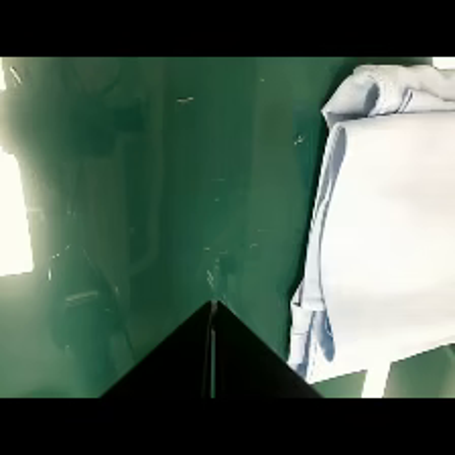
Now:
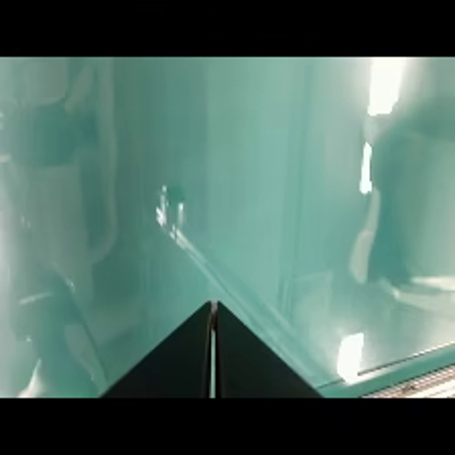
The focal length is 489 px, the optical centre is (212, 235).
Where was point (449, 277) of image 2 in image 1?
out of view
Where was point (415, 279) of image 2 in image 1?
out of view
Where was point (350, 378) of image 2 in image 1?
out of view
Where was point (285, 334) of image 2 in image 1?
out of view
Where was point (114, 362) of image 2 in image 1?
out of view
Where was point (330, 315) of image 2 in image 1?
out of view
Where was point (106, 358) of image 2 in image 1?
out of view
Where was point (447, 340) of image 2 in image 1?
out of view
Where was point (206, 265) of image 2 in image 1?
out of view
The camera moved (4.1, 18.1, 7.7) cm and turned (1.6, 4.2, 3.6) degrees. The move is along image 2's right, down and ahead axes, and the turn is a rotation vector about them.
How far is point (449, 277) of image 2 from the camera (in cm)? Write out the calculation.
Match in image 1: out of view, so can't triangulate
Estimated depth ≈ 45.1 cm
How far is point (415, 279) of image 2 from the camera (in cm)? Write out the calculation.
Match in image 1: out of view, so can't triangulate
Estimated depth ≈ 43.4 cm
